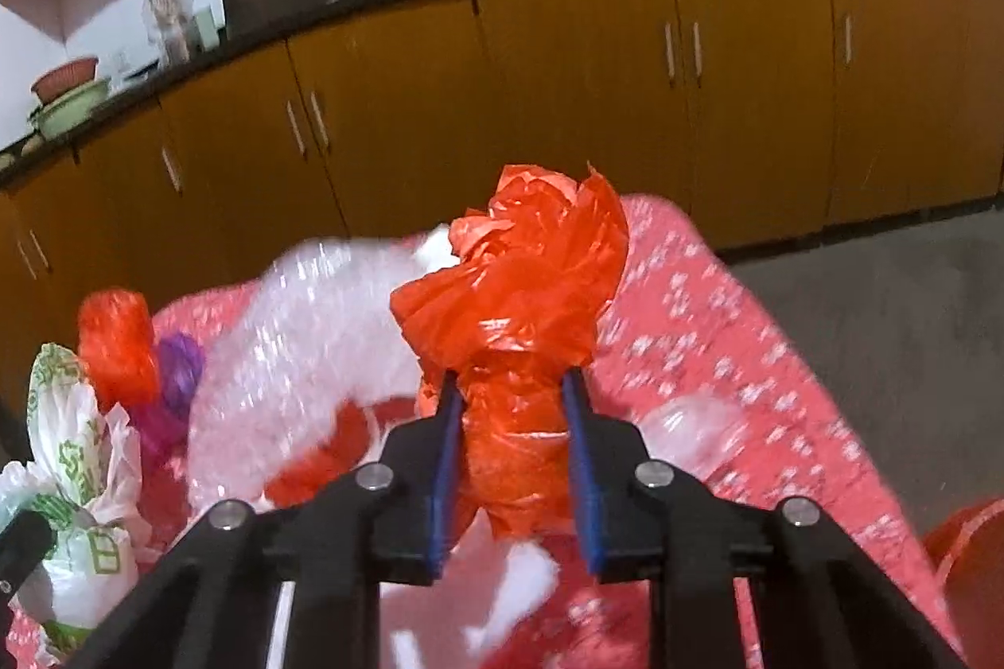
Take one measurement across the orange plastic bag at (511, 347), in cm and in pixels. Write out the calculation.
Real size ≈ 4.9 cm
Endpoints: (396, 322), (588, 365)
Apparent size = √((588 - 396)² + (365 - 322)²) = 197 px
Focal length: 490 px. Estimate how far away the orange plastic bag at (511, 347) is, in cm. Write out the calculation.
Distance = focal length × real size / apparent size = 490 × 4.9 / 197 = 12.2 cm
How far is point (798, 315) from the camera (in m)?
0.949
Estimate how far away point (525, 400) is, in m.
0.105
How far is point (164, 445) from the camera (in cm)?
25.0
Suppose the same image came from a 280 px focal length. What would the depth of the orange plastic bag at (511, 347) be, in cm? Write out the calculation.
Distance = focal length × real size / apparent size = 280 × 4.9 / 197 = 7.0 cm
